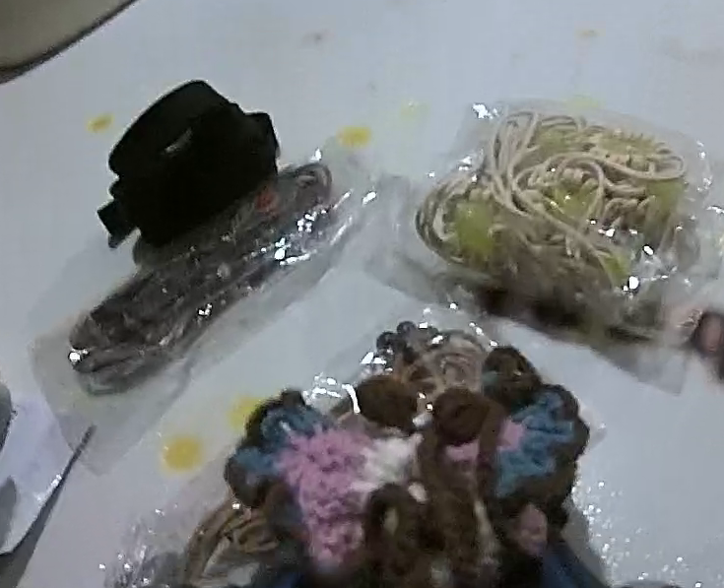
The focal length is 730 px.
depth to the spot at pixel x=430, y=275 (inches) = 10.2
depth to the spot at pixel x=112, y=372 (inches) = 10.5
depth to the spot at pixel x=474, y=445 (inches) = 5.7
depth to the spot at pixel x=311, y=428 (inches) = 6.0
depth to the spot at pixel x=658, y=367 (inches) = 8.4
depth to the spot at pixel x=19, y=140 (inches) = 16.1
